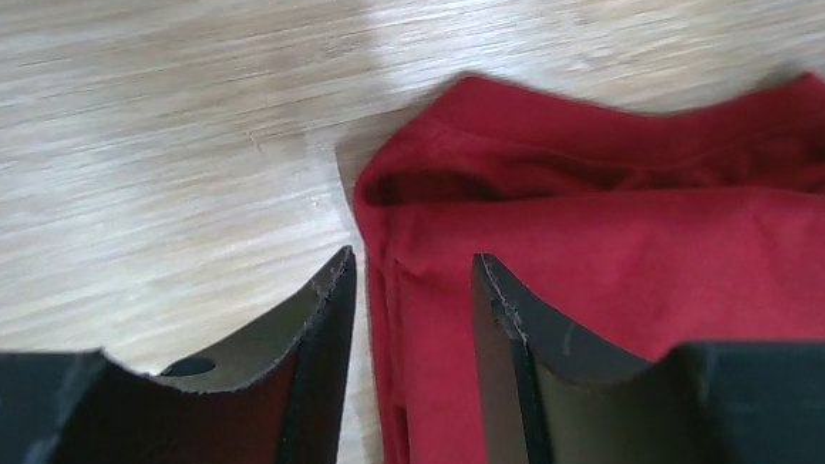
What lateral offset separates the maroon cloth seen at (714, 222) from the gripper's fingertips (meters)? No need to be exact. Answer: 0.10 to the right
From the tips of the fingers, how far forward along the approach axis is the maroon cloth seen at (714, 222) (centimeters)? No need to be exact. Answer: 3
